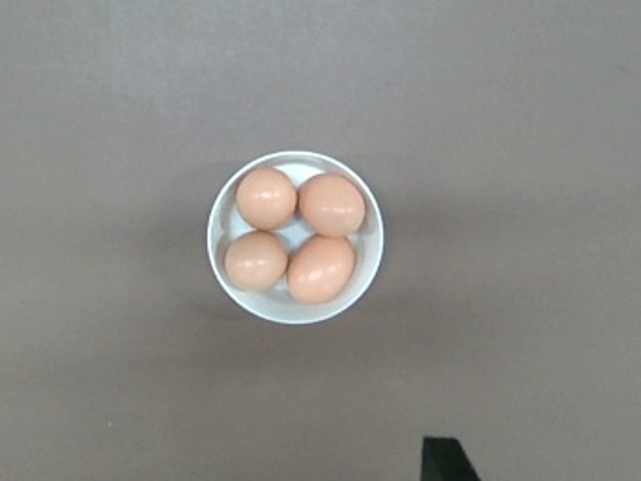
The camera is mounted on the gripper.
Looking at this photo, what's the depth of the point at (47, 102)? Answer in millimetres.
507 mm.

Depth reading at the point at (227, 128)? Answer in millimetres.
520 mm.

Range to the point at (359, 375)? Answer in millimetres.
564 mm.

